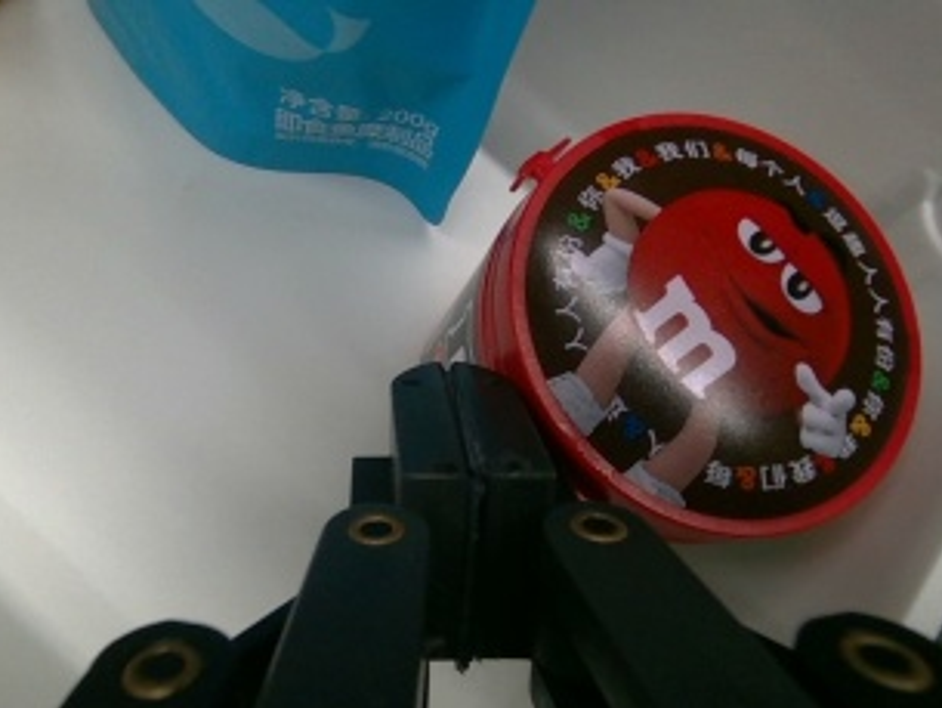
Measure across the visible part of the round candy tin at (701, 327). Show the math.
True size ≈ 5.7 cm
Edge pixels: (508, 226), (904, 435)
Size in the image = √((904 - 508)² + (435 - 226)²) = 448 px
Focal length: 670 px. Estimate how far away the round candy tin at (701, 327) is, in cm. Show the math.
Distance = focal length × true size / size in the image = 670 × 5.7 / 448 = 8.5 cm
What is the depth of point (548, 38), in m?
0.17
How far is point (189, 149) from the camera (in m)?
0.17
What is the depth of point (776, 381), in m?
0.09
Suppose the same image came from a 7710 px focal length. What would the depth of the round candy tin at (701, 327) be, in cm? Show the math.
Distance = focal length × true size / size in the image = 7710 × 5.7 / 448 = 98.1 cm
